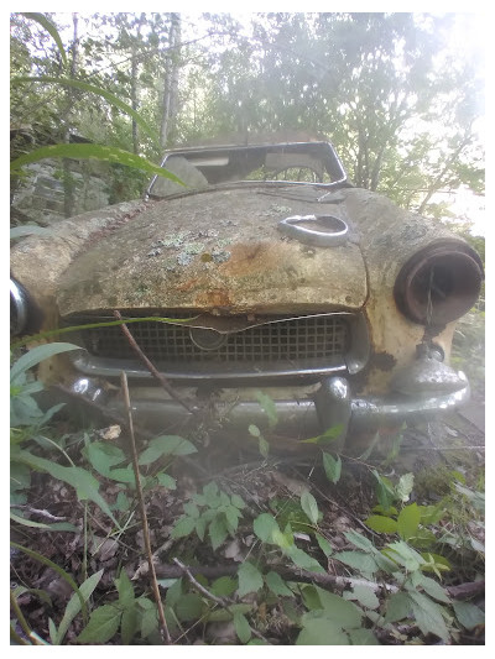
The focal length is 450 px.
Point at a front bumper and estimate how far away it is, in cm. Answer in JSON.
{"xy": [287, 411], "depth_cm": 106.5}
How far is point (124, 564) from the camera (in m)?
0.810
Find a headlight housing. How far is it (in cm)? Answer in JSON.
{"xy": [439, 283], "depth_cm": 108.4}
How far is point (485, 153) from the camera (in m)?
0.863
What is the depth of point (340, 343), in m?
1.208
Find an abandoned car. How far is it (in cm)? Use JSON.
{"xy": [253, 301], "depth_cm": 105.3}
